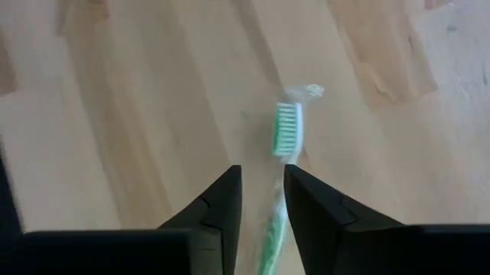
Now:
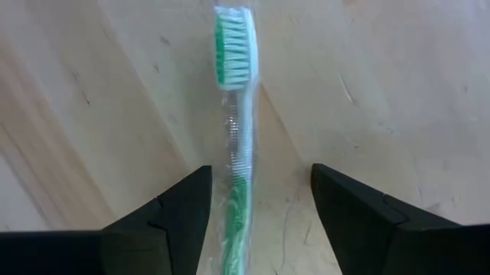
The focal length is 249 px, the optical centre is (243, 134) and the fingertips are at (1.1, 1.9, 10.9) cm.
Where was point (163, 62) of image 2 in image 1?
[239, 128]
